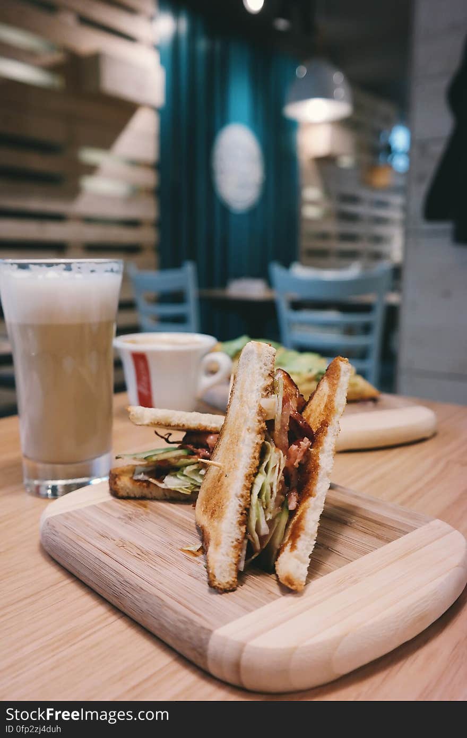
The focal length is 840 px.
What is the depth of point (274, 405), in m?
0.47
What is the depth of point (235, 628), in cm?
38.8
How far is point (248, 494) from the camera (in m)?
0.44
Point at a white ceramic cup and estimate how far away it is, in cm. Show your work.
Location: (171, 368)
Opposite edges: (124, 367), (230, 370)
Span in the image = sqrt((230 - 124)^2 + (370 - 367)^2) = 106 px
Actual span: about 9.5 cm
Distance = focal length * actual span / span in the image = 840 * 9.5 / 106 = 75.3 cm
